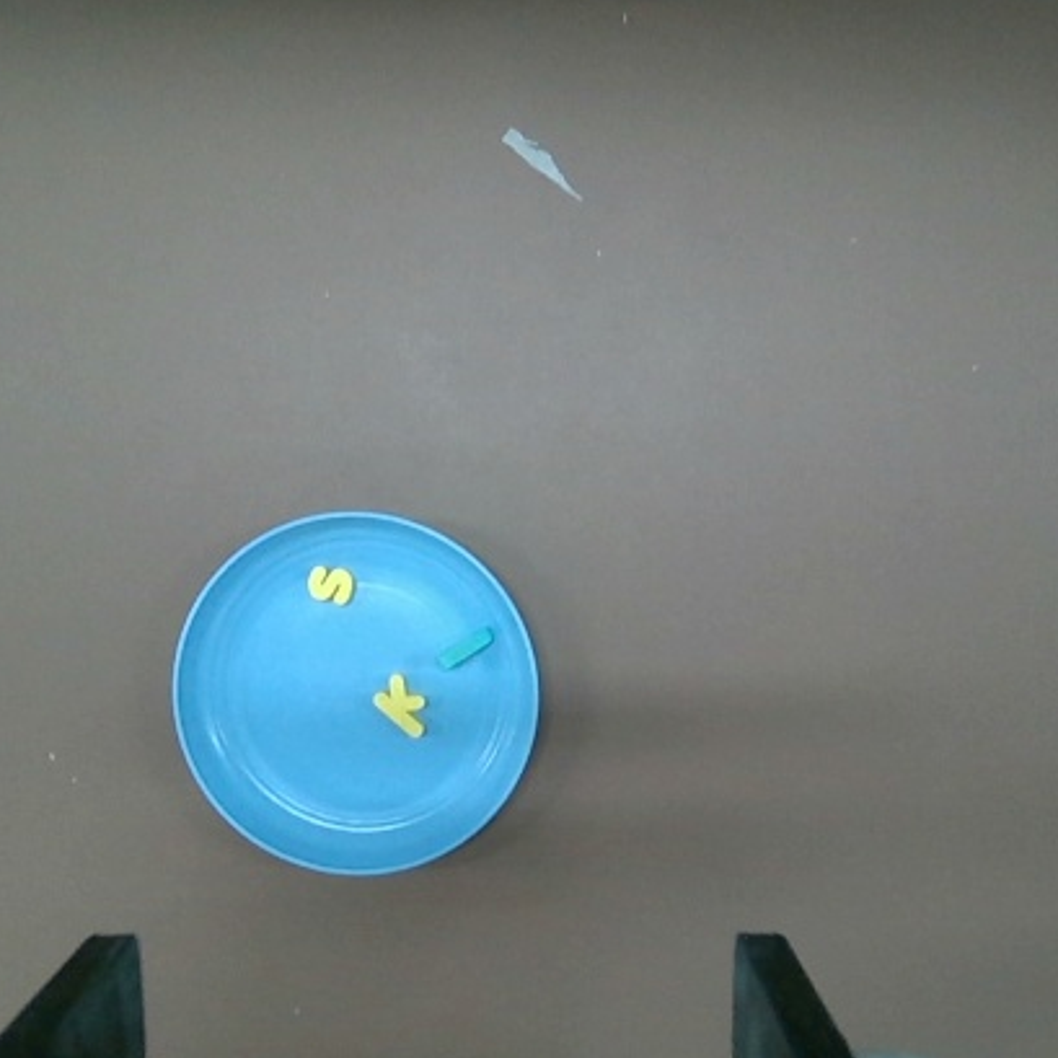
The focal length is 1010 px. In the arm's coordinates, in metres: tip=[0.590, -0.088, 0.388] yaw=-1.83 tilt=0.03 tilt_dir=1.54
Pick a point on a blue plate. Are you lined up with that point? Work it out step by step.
Blue plate: at (285, 655)
Where the gripper would land: (509, 627)
Error right in the image ≈ -0.125 m
Error up in the image ≈ -0.016 m
Image right, in the arm's axes = (cos(yaw), sin(yaw)) = (cos(-1.83), sin(-1.83)) = (-0.256, -0.967)
Image up, in the arm's axes = (-sin(yaw), cos(yaw)) = (0.967, -0.256)
Move = error right × image right + error up × image up = -0.125 × (-0.256, -0.967) + (-0.016) × (0.967, -0.256) = (0.017, 0.125) m
Goal = tip + move = (0.590, -0.088) + (0.017, 0.125) = (0.607, 0.037) m
Length of the move = √(0.017² + 0.125²) = 0.126 m
Lined up (within 0.02 m)? 0.126 ≥ 0.02, so no
